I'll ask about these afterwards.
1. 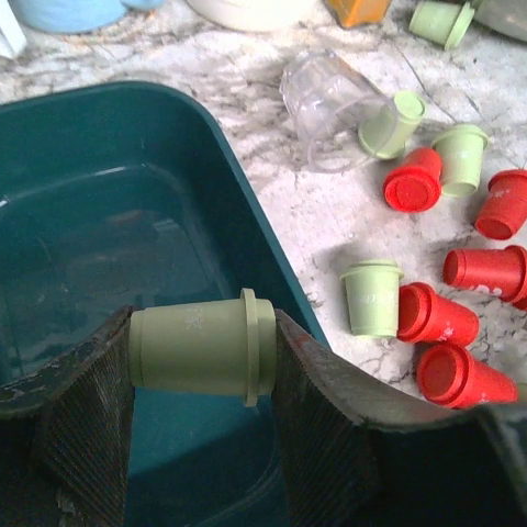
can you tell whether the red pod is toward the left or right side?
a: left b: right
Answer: b
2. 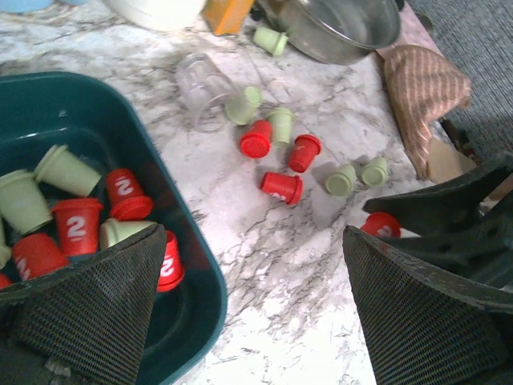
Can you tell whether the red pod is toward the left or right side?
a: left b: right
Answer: a
